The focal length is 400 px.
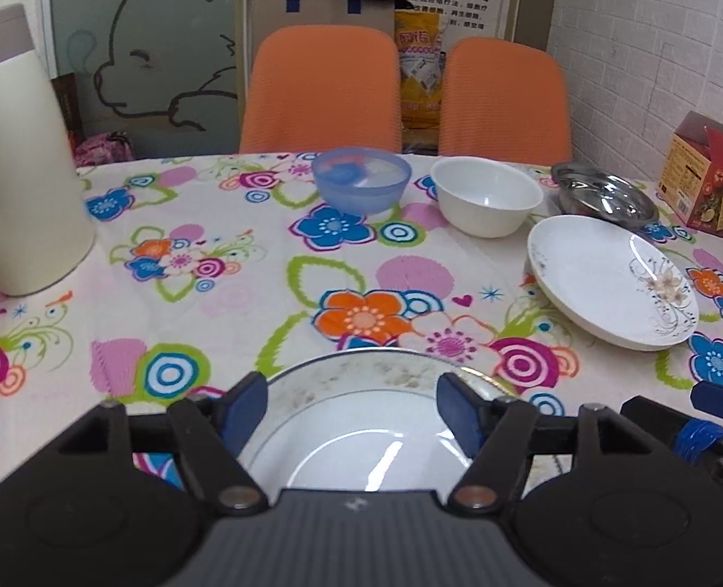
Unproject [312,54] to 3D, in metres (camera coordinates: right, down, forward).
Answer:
(-0.110, -0.539, 0.789)

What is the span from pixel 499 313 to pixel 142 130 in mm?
1568

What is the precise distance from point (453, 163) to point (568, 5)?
114.5 centimetres

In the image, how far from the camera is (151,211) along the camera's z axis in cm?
38.8

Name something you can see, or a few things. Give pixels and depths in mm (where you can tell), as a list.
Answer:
- blue plastic bowl (361, 180)
- cream thermos jug (7, 156)
- white bowl (485, 196)
- floral tablecloth (240, 301): 294 mm
- steel bowl (601, 193): 424 mm
- pale green-rimmed plate (348, 442): 215 mm

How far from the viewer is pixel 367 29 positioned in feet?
2.524

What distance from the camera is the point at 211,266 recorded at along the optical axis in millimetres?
323

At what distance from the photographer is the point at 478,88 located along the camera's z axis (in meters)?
0.852

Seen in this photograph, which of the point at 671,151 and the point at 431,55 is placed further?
the point at 431,55

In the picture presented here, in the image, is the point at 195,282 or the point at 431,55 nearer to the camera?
the point at 195,282

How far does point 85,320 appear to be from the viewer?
10.39 inches

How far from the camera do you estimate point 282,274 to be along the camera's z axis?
0.320 m

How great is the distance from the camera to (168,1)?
3.324 feet

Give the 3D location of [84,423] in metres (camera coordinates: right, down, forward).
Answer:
(-0.067, 0.032, 0.077)

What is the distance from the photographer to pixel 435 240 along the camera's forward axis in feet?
1.207

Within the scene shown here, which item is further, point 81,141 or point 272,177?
point 81,141

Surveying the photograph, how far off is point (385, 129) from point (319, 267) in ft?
2.037

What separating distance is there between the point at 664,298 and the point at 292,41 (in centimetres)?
87.3
